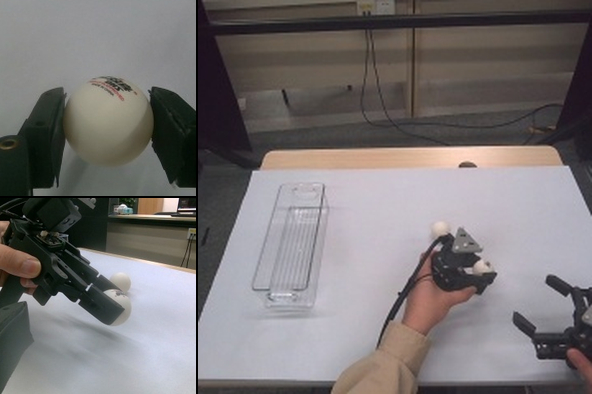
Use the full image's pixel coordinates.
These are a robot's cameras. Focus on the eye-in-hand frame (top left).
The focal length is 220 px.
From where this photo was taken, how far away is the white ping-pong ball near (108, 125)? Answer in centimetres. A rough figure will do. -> About 7 centimetres.
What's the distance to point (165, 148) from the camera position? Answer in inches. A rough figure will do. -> About 3 inches.
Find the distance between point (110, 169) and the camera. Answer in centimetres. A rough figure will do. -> About 14 centimetres.
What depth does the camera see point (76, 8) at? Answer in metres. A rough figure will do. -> About 0.22 metres.
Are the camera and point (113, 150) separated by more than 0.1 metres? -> No.
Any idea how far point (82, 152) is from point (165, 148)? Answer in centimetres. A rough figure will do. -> About 3 centimetres.
